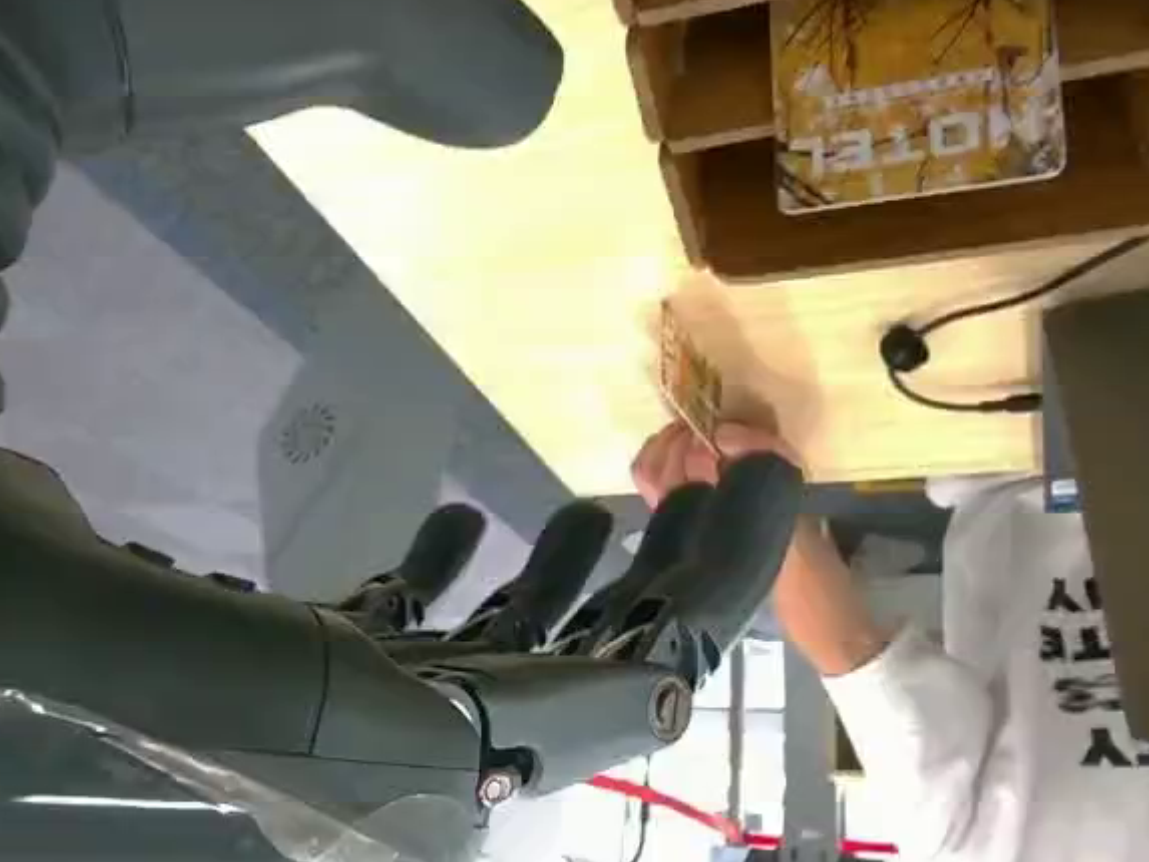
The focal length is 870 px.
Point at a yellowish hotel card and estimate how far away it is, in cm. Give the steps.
Position in the image: (919, 81)
Endpoints: (772, 102), (1057, 66)
Span in the image = √((1057 − 772)² + (102 − 66)²) = 287 px
Physical span ≈ 5.1 cm
Distance = focal length × physical span ÷ span in the image = 870 × 5.1 ÷ 287 = 15.5 cm
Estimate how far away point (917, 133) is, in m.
0.16
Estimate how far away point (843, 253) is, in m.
0.19
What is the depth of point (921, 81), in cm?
16.5
